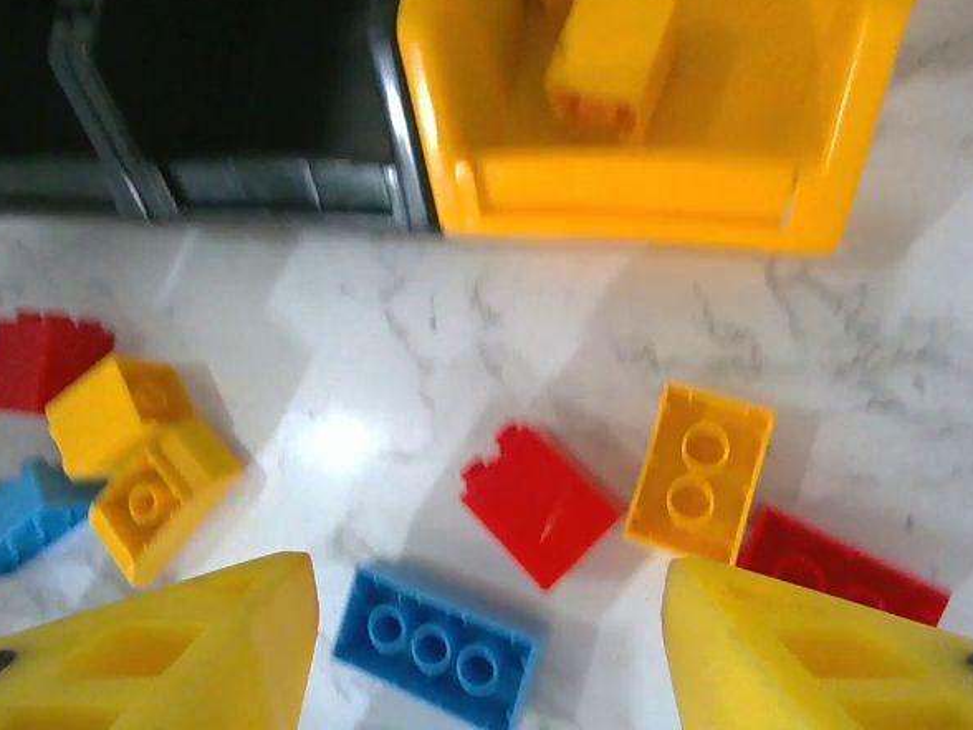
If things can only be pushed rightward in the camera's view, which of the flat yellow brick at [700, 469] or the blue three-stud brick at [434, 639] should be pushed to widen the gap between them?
the flat yellow brick
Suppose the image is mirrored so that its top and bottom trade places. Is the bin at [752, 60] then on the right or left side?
right
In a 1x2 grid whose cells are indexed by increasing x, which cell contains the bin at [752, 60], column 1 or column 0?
column 1
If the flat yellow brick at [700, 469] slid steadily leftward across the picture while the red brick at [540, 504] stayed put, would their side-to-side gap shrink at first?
yes
